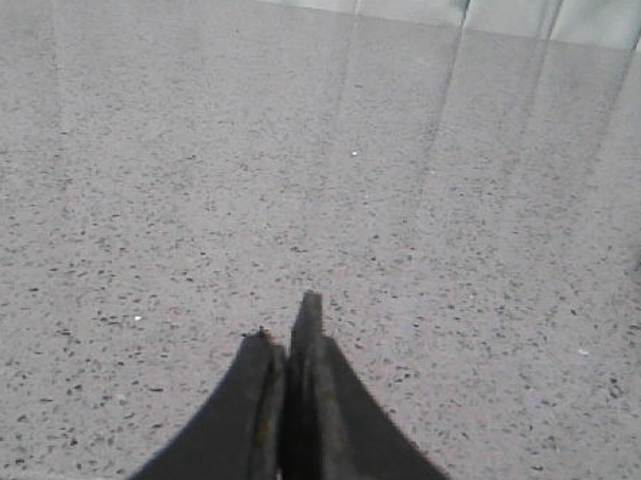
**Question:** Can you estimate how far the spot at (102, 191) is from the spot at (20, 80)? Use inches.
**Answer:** Approximately 6.2 in.

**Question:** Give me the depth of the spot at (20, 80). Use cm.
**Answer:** I'd say 42.4 cm.

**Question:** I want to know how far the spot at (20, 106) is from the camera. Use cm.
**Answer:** I'd estimate 38.9 cm.

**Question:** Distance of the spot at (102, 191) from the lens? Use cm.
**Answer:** It's about 31.5 cm away.

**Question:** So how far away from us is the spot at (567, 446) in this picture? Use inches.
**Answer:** 8.5 in.

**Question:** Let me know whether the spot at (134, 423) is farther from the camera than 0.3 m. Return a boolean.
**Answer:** False

